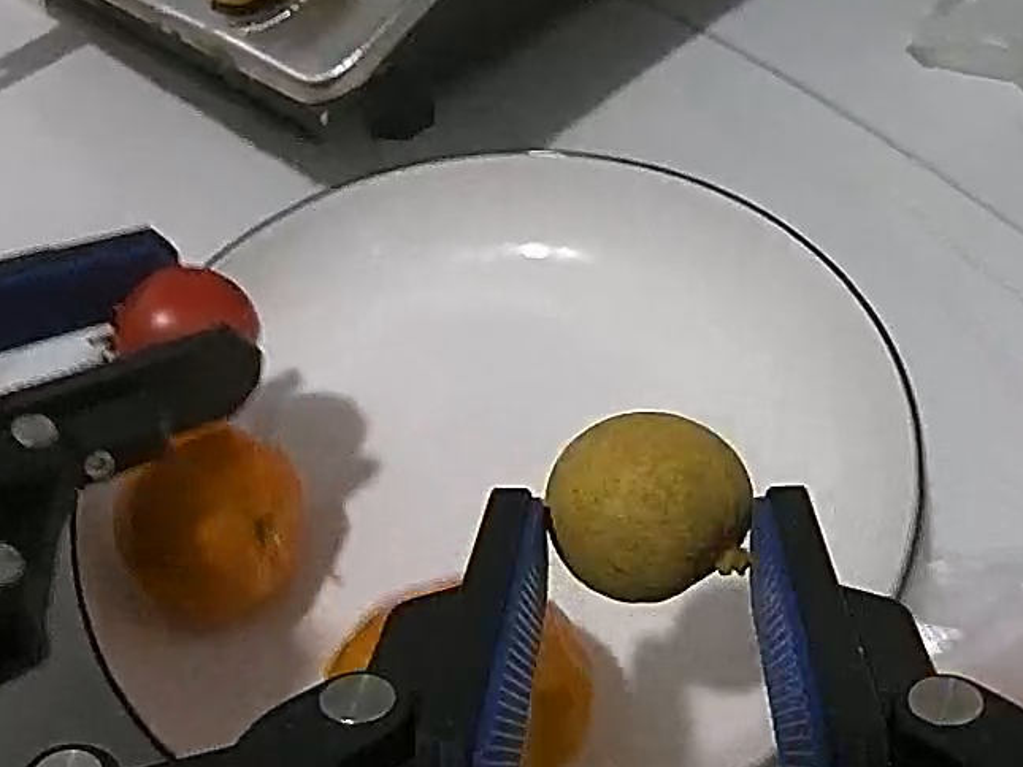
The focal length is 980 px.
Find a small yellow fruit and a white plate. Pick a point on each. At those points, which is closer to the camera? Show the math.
Small yellow fruit: pixel (654, 498), depth ~ 11.5 cm
White plate: pixel (460, 312), depth ~ 24.5 cm
Depths: 11.5 < 24.5
Closer to the camera: small yellow fruit
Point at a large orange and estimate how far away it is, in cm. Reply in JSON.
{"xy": [565, 685], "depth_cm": 14.3}
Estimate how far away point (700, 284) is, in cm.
23.6
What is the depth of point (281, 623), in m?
0.180
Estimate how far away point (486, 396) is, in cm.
22.7
